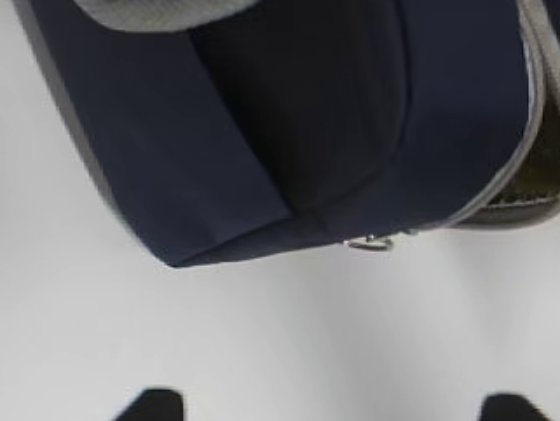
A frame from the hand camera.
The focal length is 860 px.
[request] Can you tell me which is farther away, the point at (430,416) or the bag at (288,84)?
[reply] The point at (430,416) is deeper.
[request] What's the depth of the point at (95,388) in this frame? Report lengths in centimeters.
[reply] Roughly 36.7 centimeters from the viewpoint.
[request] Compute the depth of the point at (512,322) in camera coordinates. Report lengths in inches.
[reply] Close to 17.4 inches.
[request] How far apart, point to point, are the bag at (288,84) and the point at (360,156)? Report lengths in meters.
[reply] About 0.029 meters.
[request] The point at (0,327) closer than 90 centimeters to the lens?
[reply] Yes.
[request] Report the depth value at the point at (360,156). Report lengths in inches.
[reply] Maybe 8.4 inches.
